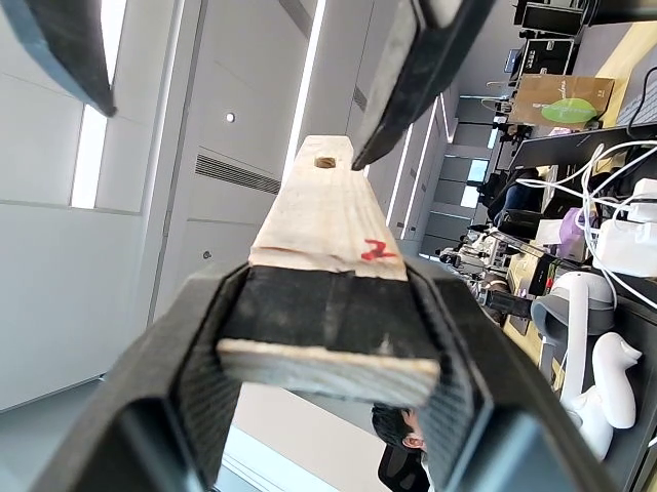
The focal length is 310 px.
depth check: the leg seen at column 329, row 231 vs the spot at column 216, row 351, which is farther
Reply in plain English. Ranking the leg seen at column 329, row 231 and the spot at column 216, row 351 by depth, the farther comes out as the leg seen at column 329, row 231.
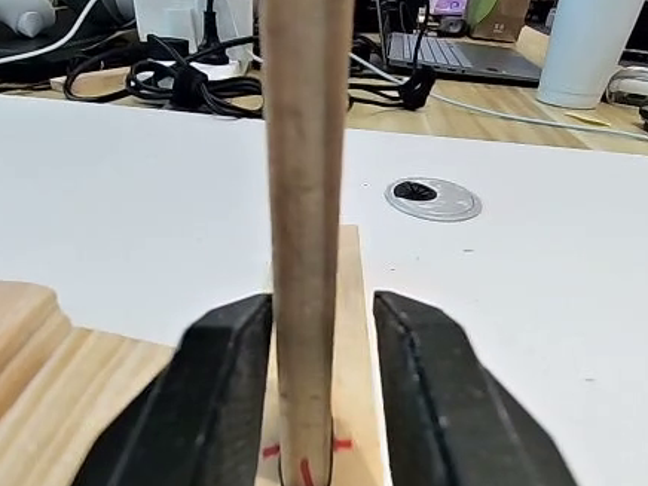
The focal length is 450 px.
depth check: the slim upright wooden stick seen at column 306, row 116 vs the spot at column 70, row 98, which is farther
Reply in plain English. Ranking the slim upright wooden stick seen at column 306, row 116 and the spot at column 70, row 98 by depth, the farther comes out as the spot at column 70, row 98.
